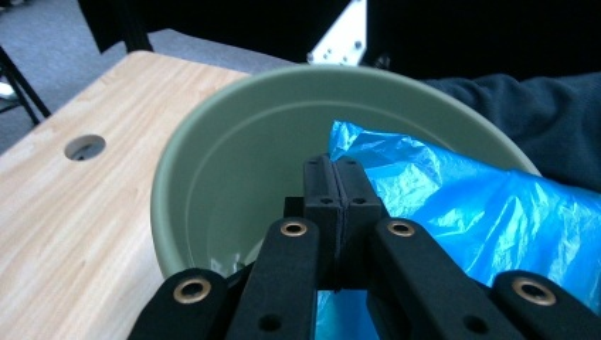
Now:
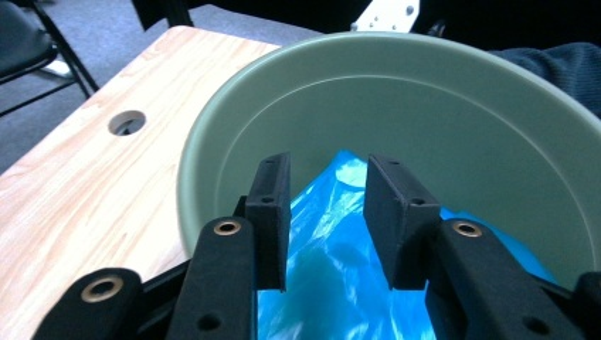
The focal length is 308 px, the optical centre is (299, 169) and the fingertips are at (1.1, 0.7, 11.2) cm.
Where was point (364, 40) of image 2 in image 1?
[322, 72]
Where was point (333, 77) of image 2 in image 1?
[295, 103]
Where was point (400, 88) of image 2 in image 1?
[353, 114]
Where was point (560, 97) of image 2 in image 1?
[482, 121]
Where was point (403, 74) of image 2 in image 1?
[355, 101]
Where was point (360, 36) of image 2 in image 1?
[319, 68]
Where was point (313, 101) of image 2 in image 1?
[276, 128]
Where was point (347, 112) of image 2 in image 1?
[307, 138]
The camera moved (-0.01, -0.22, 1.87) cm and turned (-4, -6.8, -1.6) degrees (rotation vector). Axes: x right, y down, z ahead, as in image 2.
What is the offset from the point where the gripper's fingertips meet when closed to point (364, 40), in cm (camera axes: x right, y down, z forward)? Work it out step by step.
Same point in image 1: (322, 72)
Lens distortion: small
With the camera's turn undone = (322, 72) rotated by (4, 6.8, 1.6) degrees = (363, 47)
Disparity in y = 47 - 40 = 7 px, too small to triangulate
Depth: about 20.4 cm
Right of the camera = (x - centre x) * depth / focal length = (364 - 299) * 20.4 / 308 = 4.3 cm
Down from the camera = (y - centre y) * depth / focal length = (40 - 169) * 20.4 / 308 = -8.5 cm
From the fingertips = (right, down, depth) - fingertips = (4.3, -8.5, 20.4) - (1.1, 0.7, 11.2) = (3.2, -9.2, 9.2) cm
Is that point where the fingertips would close? no
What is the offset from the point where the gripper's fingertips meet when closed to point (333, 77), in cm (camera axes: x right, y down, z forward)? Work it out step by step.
Same point in image 1: (295, 103)
Lens distortion: small
With the camera's turn undone = (295, 103) rotated by (4, 6.8, 1.6) degrees = (334, 80)
Disparity in y = 80 - 77 = 3 px, too small to triangulate
Depth: about 21.8 cm
Right of the camera = (x - centre x) * depth / focal length = (333 - 299) * 21.8 / 308 = 2.4 cm
Down from the camera = (y - centre y) * depth / focal length = (77 - 169) * 21.8 / 308 = -6.5 cm
From the fingertips = (right, down, depth) - fingertips = (2.4, -6.5, 21.8) - (1.1, 0.7, 11.2) = (1.3, -7.2, 10.6) cm
Is that point where the fingertips would close? no
